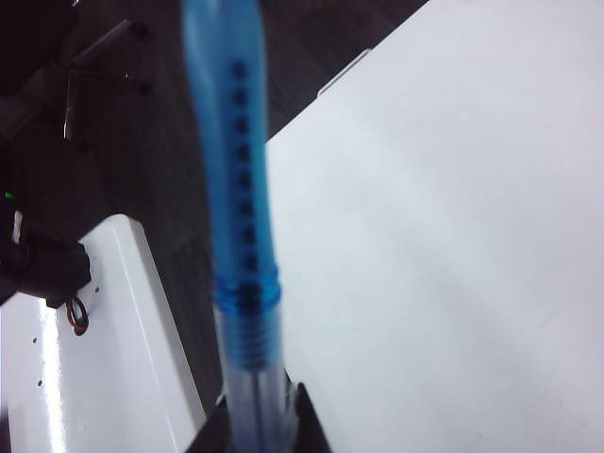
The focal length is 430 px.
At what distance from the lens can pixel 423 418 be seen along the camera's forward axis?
337 millimetres

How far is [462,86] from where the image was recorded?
0.435 m

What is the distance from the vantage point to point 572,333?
315 millimetres

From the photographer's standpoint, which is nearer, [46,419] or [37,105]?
[46,419]

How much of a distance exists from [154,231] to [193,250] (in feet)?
0.702

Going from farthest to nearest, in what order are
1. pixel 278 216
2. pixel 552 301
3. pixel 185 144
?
1. pixel 185 144
2. pixel 278 216
3. pixel 552 301

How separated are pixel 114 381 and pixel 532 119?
1.500ft

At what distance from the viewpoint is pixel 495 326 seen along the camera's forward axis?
0.339m

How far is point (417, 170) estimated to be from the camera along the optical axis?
16.61 inches

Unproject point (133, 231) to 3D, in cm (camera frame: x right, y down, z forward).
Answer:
(-18.9, 0.7, 46.7)

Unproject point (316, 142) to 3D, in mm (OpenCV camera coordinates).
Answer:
(11, -94, 490)

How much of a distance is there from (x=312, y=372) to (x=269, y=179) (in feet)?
0.733

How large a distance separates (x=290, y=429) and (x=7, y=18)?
5.389 feet

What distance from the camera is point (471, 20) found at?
18.08 inches

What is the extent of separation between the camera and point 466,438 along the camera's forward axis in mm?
320

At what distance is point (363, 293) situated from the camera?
39.7 cm

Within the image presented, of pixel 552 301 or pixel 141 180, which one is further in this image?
pixel 141 180
